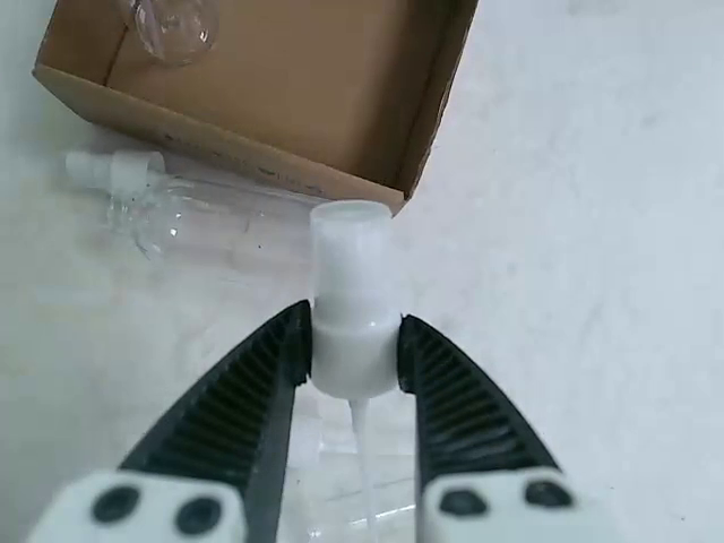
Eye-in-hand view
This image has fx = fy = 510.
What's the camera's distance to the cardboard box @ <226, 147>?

Approximately 0.232 meters.

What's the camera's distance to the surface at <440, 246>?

Approximately 0.288 meters.

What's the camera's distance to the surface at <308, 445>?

Approximately 0.254 meters.

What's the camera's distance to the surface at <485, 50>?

Approximately 0.306 meters.

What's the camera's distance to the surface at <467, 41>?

Approximately 0.303 meters.

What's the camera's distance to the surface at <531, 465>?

Approximately 0.085 meters.

